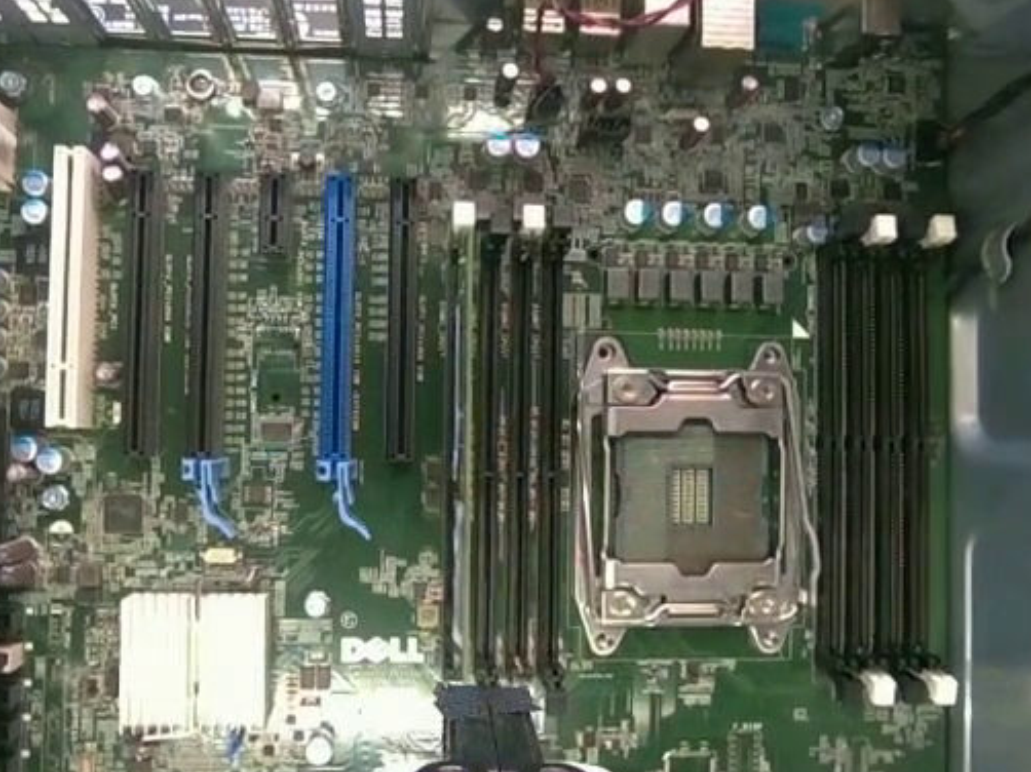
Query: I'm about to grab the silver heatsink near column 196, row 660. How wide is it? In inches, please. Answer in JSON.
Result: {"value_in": 2}
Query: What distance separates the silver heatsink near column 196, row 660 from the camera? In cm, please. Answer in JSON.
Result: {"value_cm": 25}
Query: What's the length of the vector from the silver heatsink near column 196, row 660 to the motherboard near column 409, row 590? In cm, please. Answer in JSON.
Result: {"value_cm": 7}
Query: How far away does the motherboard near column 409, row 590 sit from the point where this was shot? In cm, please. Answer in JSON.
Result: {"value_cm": 26}
